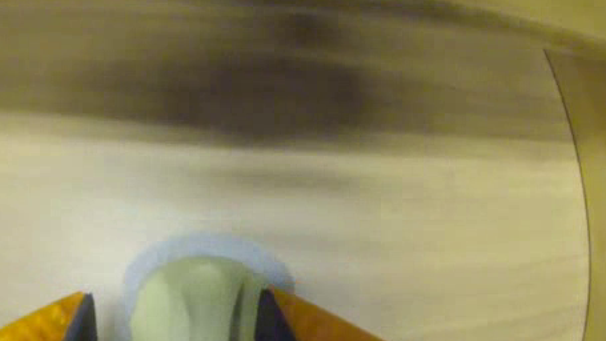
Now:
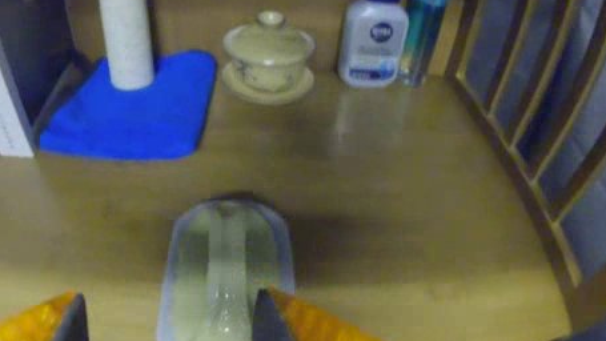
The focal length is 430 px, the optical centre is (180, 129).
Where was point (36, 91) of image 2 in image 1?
out of view
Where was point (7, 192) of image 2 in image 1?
out of view
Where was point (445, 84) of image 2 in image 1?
out of view
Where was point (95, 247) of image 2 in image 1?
out of view
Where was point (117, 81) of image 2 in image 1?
out of view
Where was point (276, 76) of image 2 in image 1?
out of view
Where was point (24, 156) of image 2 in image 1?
out of view
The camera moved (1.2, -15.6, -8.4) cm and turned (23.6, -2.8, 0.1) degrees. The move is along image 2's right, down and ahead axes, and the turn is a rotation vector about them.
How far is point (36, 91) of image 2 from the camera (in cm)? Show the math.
Same point in image 1: out of view, so can't triangulate
Depth ≈ 37.4 cm
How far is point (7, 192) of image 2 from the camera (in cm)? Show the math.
Same point in image 1: out of view, so can't triangulate
Depth ≈ 33.2 cm
